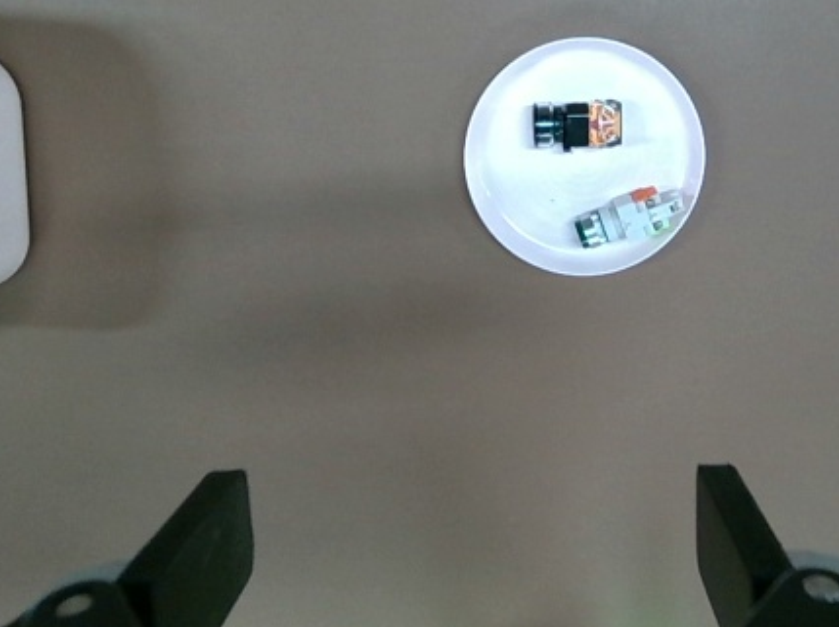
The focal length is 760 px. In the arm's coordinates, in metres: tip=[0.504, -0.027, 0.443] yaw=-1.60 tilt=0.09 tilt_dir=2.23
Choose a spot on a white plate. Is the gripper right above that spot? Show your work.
White plate: at (538, 204)
Spot straight below the gripper: (541, 185)
Error right in the picture ≈ -0.004 m
Error up in the picture ≈ -0.015 m
Picture right, in the arm's axes = (cos(yaw), sin(yaw)) = (cos(-1.60), sin(-1.60)) = (-0.029, -1.000)
Picture up, in the arm's axes = (-sin(yaw), cos(yaw)) = (1.000, -0.029)
Move = error right × picture right + error up × picture up = -0.004 × (-0.029, -1.000) + (-0.015) × (1.000, -0.029) = (-0.015, 0.004) m
Goal = tip + move = (0.504, -0.027) + (-0.015, 0.004) = (0.489, -0.023) m
Distance to move = √((-0.015)² + 0.004²) = 0.016 m
Lined up (within 0.02 m)? 0.016 < 0.02, so yes
